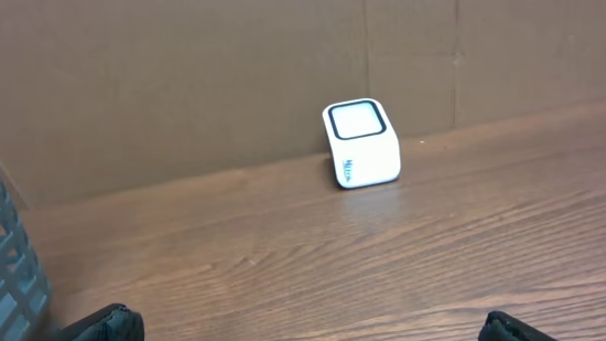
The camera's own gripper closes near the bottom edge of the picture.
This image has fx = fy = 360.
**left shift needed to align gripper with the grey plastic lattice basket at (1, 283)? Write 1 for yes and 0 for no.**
1

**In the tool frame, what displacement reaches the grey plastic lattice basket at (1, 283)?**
left 231 mm / down 102 mm / forward 141 mm

